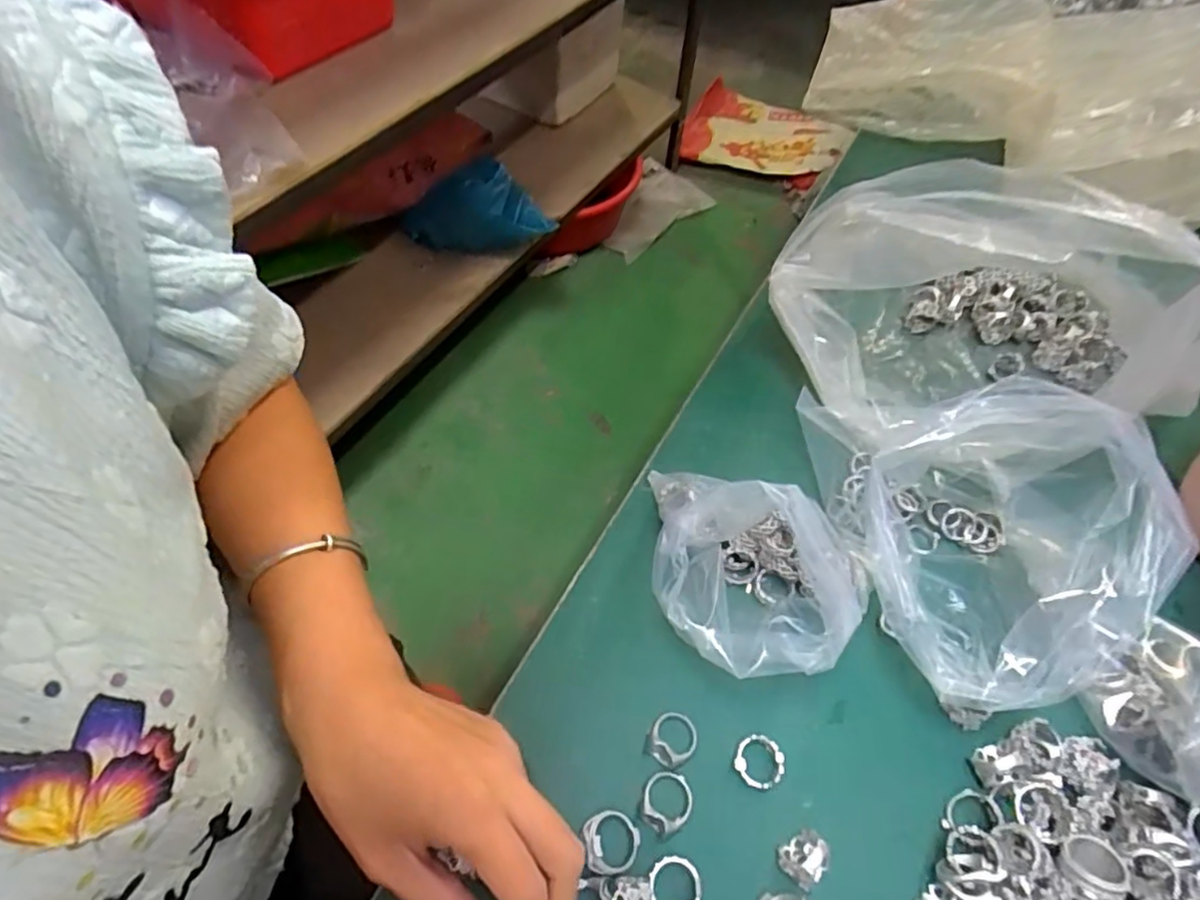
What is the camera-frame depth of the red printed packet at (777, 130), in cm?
160.1
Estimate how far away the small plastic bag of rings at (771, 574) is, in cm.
31.1
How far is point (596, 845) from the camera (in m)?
0.281
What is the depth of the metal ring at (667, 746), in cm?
31.4
